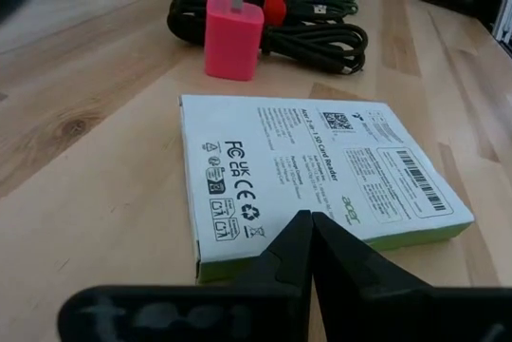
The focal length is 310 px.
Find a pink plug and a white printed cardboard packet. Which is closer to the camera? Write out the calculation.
Pink plug: at (234, 17), depth ≈ 19.8 cm
White printed cardboard packet: at (286, 156), depth ≈ 15.0 cm
Comparison: 15.0 < 19.8
Answer: white printed cardboard packet
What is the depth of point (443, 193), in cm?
15.8
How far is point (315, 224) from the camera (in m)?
0.094
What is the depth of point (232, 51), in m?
0.208
